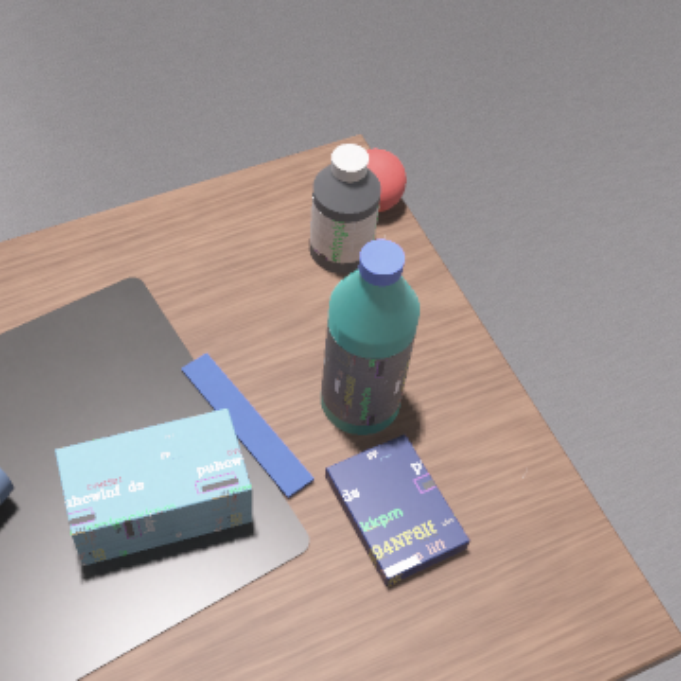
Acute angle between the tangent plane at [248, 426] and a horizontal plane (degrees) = 0
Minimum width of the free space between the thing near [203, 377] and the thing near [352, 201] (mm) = 136
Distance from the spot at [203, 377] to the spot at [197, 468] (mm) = 122
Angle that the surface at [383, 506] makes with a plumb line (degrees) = 90
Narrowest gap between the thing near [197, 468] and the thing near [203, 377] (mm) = 8
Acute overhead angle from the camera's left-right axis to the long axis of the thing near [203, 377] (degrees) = 51
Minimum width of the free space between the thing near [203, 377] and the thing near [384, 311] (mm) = 44
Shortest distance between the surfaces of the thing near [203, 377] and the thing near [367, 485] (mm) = 10
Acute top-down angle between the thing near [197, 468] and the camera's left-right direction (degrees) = 18
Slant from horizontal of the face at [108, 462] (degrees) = 0
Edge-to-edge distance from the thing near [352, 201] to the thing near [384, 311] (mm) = 97
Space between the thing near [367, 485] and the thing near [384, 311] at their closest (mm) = 17
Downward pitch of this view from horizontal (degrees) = 56
